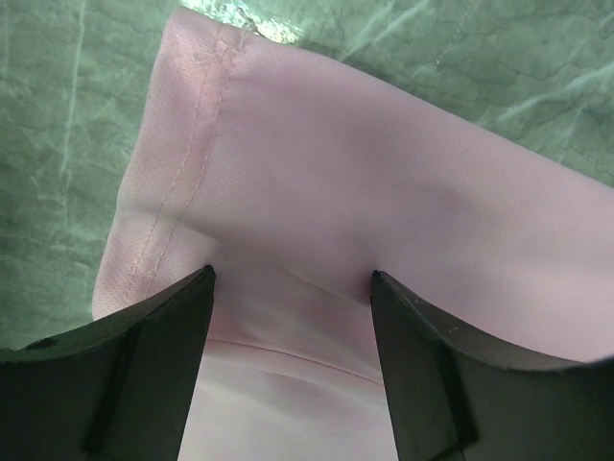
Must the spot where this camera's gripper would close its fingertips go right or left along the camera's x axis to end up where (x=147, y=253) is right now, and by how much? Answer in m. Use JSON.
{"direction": "left", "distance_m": 0.055}

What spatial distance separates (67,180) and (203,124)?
5.8cm

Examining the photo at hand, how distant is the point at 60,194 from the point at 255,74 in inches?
3.42

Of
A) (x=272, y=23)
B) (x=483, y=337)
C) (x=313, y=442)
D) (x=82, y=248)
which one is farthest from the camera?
(x=313, y=442)

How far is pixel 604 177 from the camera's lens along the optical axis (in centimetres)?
13.7

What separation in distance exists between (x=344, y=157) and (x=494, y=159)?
0.176 feet

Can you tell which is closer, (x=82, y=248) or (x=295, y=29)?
(x=295, y=29)

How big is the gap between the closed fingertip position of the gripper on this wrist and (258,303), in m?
0.02

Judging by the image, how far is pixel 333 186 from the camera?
0.444 feet

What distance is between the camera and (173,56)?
0.12m

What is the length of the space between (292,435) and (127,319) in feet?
0.41

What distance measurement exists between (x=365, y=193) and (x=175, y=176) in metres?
0.07

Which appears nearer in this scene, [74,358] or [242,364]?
[74,358]

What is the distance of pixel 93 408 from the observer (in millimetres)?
68

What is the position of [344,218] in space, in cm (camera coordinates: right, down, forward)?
(1.5, -0.5, 13.9)

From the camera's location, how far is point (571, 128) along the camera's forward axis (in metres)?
0.13

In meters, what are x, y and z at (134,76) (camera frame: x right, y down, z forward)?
(-0.057, -0.053, 0.125)

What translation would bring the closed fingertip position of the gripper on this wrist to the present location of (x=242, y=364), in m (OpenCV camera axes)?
(-0.022, 0.039, 0.013)

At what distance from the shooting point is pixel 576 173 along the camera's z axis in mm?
136

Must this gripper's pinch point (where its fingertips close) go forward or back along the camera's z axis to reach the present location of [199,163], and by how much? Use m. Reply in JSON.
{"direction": "back", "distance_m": 0.018}

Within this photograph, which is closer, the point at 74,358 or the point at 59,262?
the point at 74,358

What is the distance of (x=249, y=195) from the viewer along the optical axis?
0.13m

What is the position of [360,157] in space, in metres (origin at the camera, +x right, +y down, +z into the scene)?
(0.019, -0.027, 0.132)

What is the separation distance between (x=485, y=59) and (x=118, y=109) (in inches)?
4.94

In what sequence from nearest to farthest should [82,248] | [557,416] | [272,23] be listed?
1. [557,416]
2. [272,23]
3. [82,248]

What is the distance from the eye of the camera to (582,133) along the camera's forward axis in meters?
0.13

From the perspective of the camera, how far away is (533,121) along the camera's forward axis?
0.13m
